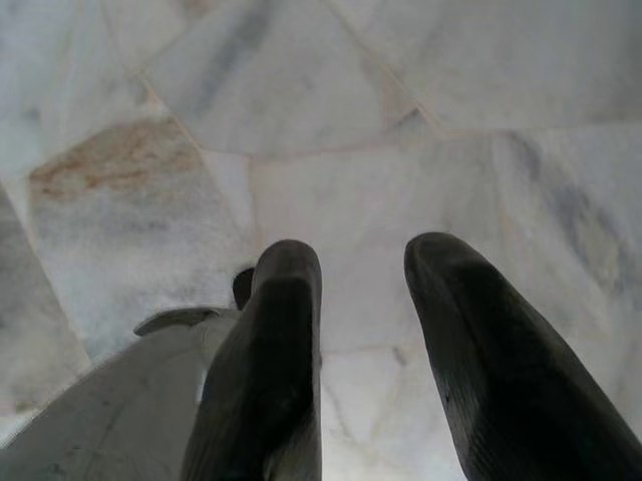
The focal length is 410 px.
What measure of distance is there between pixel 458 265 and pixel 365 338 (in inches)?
23.39

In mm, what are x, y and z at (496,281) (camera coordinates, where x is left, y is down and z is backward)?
(-30, 8, -71)

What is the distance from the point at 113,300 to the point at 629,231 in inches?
33.37

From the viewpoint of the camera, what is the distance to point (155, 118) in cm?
66.4

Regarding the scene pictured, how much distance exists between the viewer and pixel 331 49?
26.14 inches

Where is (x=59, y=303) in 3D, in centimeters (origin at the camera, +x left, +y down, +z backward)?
(42.9, 10.9, -66.2)

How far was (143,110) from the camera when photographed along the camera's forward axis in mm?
666

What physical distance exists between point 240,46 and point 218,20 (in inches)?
2.29

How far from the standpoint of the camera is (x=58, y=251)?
0.664 m

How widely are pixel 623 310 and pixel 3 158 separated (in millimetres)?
1050

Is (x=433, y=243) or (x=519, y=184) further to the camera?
(x=519, y=184)

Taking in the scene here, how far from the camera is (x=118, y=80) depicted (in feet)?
2.195

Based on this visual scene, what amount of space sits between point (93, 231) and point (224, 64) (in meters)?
0.349

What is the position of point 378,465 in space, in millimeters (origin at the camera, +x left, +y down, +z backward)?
(-92, 367, -648)

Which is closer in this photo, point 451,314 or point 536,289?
point 451,314

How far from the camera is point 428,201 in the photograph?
65.7cm

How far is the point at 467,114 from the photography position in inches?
25.97

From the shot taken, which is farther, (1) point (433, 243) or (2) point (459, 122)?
(2) point (459, 122)

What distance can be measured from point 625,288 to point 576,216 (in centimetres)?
14.0

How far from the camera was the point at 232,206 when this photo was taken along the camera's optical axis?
25.82 inches

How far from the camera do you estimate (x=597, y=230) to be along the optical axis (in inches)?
25.90
